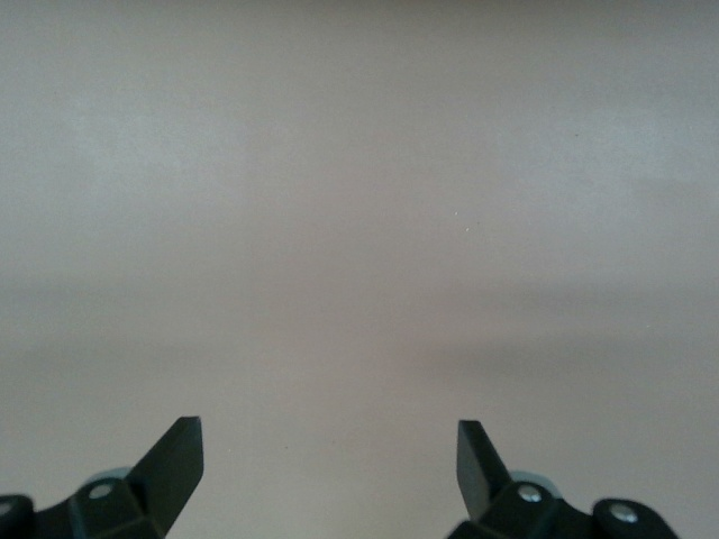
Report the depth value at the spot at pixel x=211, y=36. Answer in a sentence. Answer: From where the picture was taken, the spot at pixel x=211, y=36 is about 18.8 inches away.
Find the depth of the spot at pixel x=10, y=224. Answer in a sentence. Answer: The camera depth at the spot at pixel x=10, y=224 is 20.0 inches.
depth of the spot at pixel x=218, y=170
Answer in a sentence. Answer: The distance between the lens and the spot at pixel x=218, y=170 is 19.7 inches.
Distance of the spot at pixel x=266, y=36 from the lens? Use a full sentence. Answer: The distance from the camera to the spot at pixel x=266, y=36 comes out to 18.8 inches.
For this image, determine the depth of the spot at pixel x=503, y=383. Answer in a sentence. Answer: The z-distance from the camera to the spot at pixel x=503, y=383 is 21.3 inches.
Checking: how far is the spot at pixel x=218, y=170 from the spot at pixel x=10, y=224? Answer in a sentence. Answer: A straight line from the spot at pixel x=218, y=170 to the spot at pixel x=10, y=224 would be 10.1 inches long.
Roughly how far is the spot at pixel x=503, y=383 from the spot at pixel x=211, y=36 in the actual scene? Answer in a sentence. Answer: Measured point to point, the spot at pixel x=503, y=383 and the spot at pixel x=211, y=36 are 20.9 inches apart.
